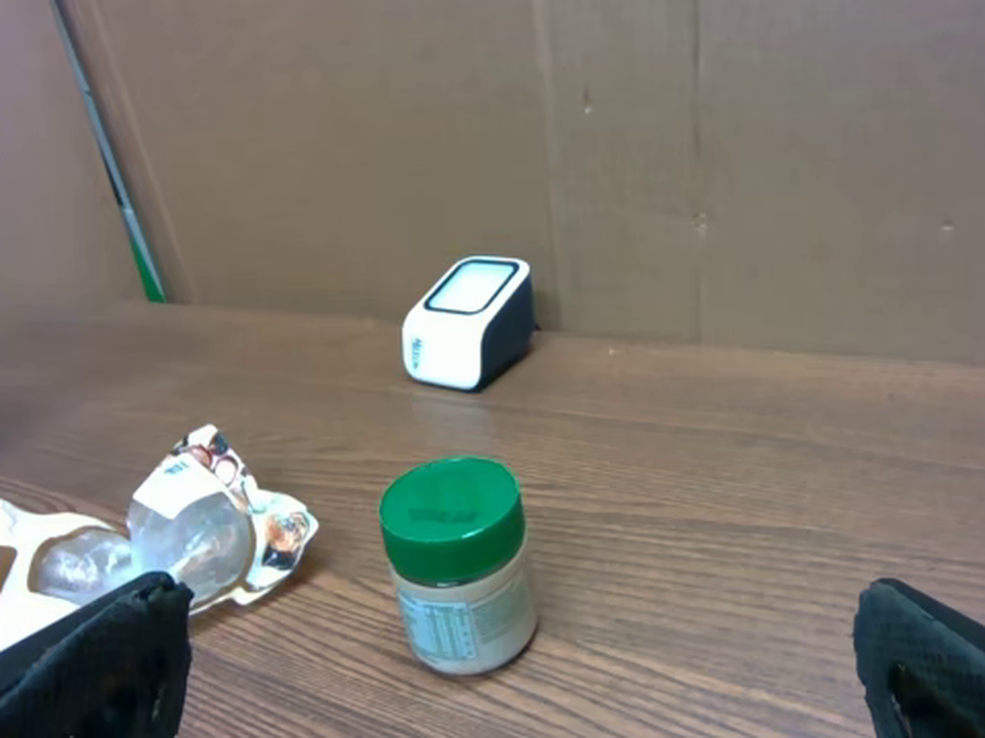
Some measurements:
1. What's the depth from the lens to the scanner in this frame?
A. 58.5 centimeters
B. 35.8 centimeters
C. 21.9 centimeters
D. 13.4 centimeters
A
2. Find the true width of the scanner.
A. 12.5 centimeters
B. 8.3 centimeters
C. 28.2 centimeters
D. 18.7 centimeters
A
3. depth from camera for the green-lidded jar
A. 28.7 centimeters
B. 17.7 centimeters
A
